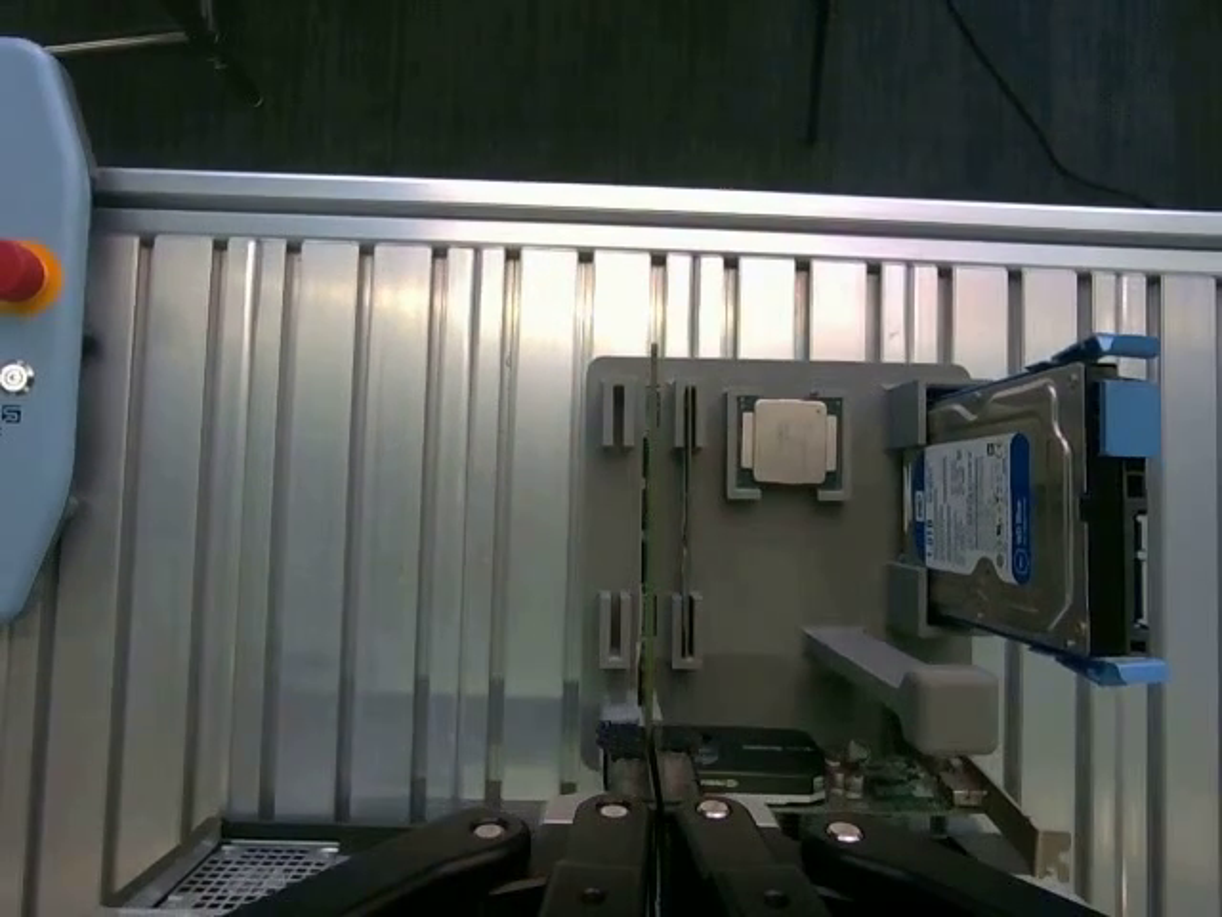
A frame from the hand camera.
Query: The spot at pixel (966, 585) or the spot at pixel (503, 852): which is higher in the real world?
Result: the spot at pixel (503, 852)
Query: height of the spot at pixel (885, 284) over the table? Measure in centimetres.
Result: around 0.0 centimeters
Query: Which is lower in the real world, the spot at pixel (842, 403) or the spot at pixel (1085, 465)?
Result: the spot at pixel (842, 403)
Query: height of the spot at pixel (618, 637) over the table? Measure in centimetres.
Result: around 1.8 centimeters
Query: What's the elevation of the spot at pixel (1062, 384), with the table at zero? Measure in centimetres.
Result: around 14.5 centimeters
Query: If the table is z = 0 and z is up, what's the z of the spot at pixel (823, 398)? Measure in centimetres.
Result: around 1.8 centimeters
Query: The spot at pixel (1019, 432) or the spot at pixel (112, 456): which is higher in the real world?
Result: the spot at pixel (1019, 432)
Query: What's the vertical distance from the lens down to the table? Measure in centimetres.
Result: around 40.4 centimeters
